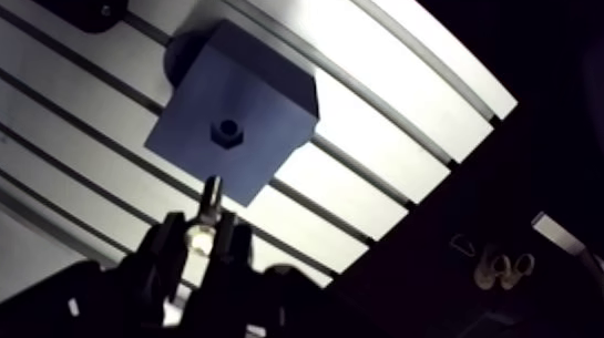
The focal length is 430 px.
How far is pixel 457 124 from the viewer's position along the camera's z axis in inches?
12.11

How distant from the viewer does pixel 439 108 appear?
0.300 meters

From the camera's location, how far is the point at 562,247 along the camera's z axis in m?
1.655

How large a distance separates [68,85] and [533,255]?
74.15 inches

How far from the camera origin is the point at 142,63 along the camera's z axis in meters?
0.282

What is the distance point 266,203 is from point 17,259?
0.285 m

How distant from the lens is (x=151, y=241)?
0.501ft

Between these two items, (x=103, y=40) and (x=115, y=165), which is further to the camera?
(x=115, y=165)

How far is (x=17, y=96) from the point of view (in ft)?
0.954

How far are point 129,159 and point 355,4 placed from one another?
0.211m

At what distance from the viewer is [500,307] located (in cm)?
187.9

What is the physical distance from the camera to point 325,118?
305 mm

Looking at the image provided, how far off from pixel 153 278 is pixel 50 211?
300 millimetres

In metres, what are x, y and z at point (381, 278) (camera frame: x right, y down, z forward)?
(0.339, 0.459, 1.730)

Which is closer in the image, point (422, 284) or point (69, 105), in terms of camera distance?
point (69, 105)

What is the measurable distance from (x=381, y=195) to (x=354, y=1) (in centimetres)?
15.5

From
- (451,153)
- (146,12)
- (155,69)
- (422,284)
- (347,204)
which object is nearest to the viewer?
(146,12)

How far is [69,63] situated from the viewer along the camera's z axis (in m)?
0.280

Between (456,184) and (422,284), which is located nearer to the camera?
(456,184)

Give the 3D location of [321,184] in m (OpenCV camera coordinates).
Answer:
(0.016, 0.012, 0.335)

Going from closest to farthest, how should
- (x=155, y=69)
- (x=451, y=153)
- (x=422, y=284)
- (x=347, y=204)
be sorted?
(x=155, y=69), (x=451, y=153), (x=347, y=204), (x=422, y=284)

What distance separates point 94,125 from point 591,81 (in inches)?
35.81

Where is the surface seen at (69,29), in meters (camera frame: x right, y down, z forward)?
(-0.168, -0.104, 0.265)
